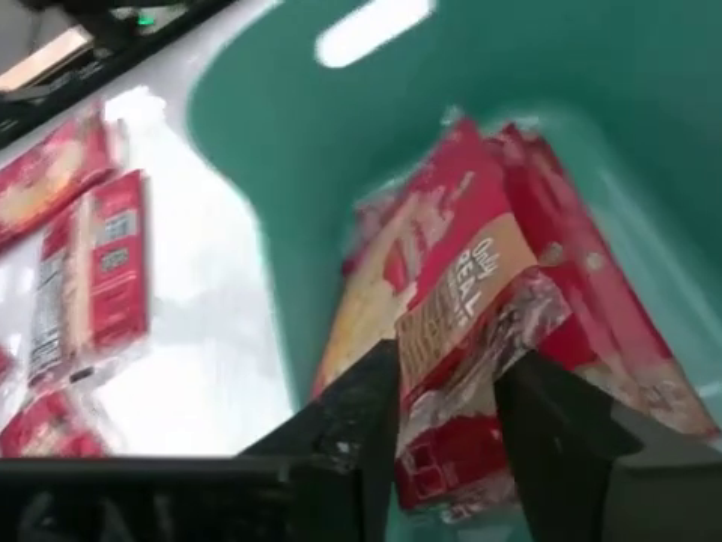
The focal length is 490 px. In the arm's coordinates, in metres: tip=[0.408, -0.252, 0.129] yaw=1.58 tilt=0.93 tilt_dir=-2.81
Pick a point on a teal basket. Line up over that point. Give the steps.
Teal basket: at (697, 103)
Spot straight below the gripper: (537, 451)
Offset right in the picture ≈ 0.081 m
Offset up in the picture ≈ 0.095 m
Picture right, in the arm's axes = (cos(yaw), sin(yaw)) = (cos(1.58), sin(1.58)) = (-0.009, 1.000)
Picture up, in the arm's axes = (-sin(yaw), cos(yaw)) = (-1.000, -0.009)
Move = offset right * picture right + offset up * picture up = 0.081 * (-0.009, 1.000) + 0.095 * (-1.000, -0.009) = (-0.096, 0.080) m
New position = tip + move = (0.408, -0.252) + (-0.096, 0.080) = (0.312, -0.172) m
Distance to move = sqrt((-0.096)^2 + 0.080^2) = 0.125 m
Lined up before moving (within 0.02 m)? 0.125 >= 0.02, so no
